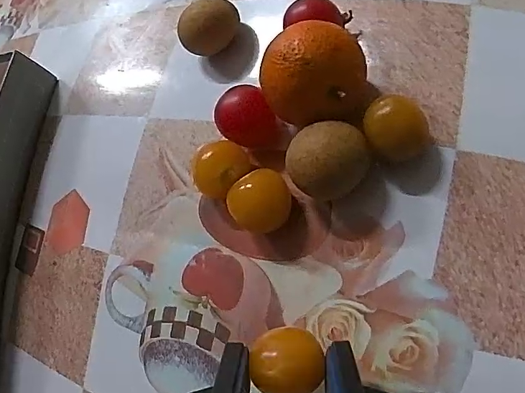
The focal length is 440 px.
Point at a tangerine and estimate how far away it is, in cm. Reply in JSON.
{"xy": [313, 72], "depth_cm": 12.8}
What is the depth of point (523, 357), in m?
0.122
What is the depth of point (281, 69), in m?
0.130
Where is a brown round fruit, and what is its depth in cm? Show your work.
Location: (329, 159)
Edge pixels: (298, 188), (357, 129)
Span in the image = √((357 - 298)² + (188 - 129)²) = 83 px
Physical span ≈ 2.6 cm
Depth = focal length · physical span / span in the image = 440 · 2.6 / 83 = 13.8 cm
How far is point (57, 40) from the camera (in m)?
0.231
